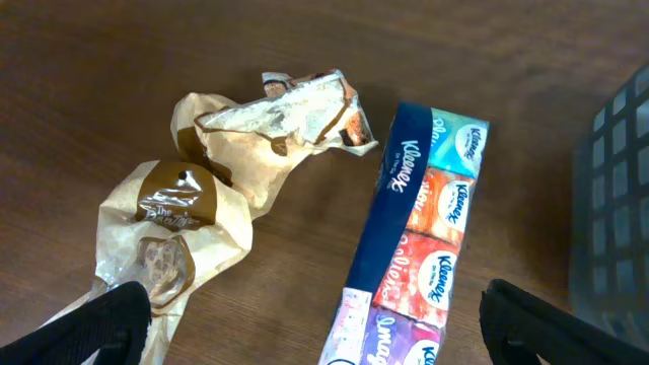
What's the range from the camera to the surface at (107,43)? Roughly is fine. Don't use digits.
thirty-seven centimetres
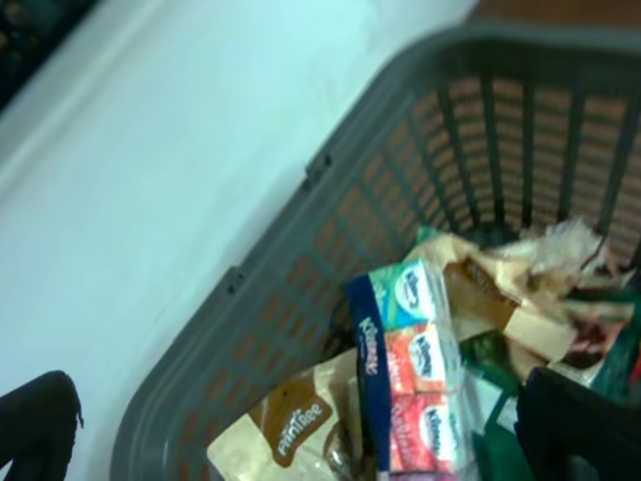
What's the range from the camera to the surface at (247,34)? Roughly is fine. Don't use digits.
forty-six centimetres
